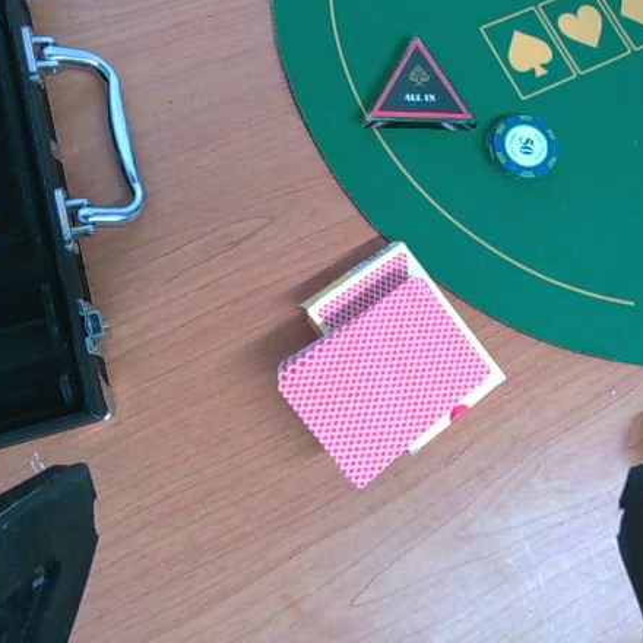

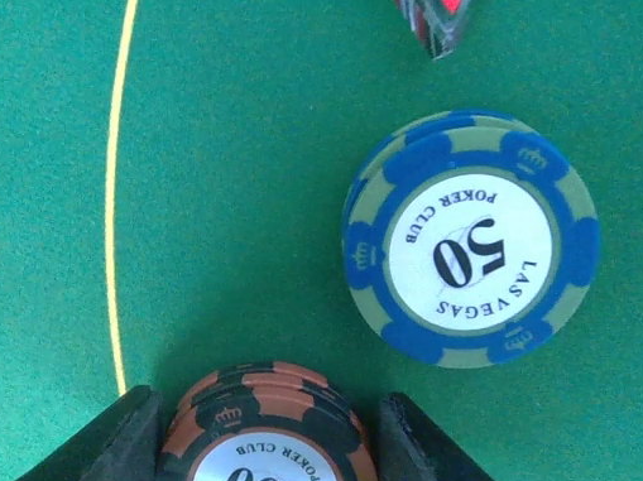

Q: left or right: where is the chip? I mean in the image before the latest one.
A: Right
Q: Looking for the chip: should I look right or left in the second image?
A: Right
